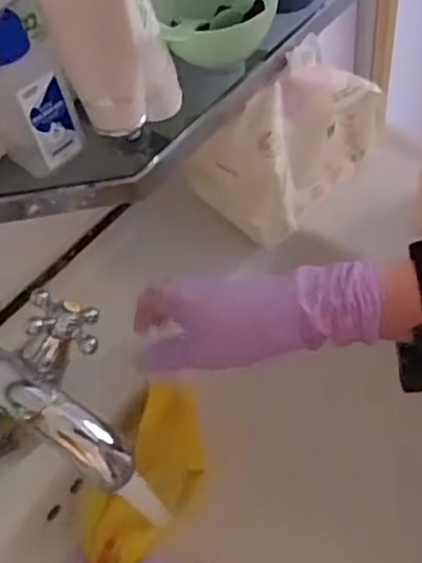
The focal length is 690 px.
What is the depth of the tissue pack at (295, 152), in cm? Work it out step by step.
Endpoints: (357, 75), (223, 218)
Actual size: about 17.4 cm
Size in the image = sqrt((357 - 223)^2 + (218 - 75)^2) = 196 px
Distance from the camera = focal length * actual size / size in the image = 690 * 17.4 / 196 = 61.3 cm
